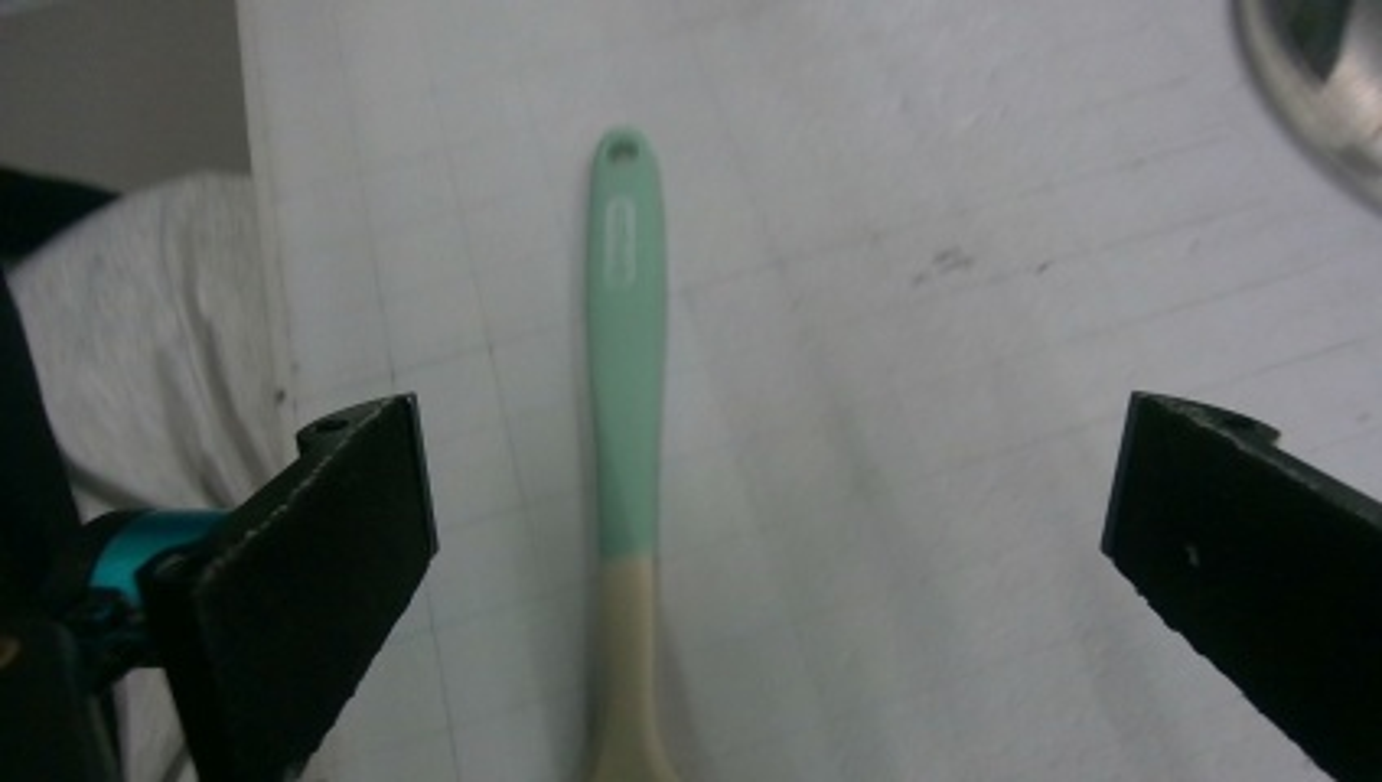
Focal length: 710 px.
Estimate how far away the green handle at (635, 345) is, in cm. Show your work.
Real span ≈ 1.7 cm
Edge pixels: (588, 345), (663, 345)
Apparent span = 663 - 588 = 75 px
Distance = focal length * real span / apparent span = 710 * 1.7 / 75 = 16.1 cm
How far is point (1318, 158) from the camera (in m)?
0.175
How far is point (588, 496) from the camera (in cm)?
15.2
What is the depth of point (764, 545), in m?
0.147
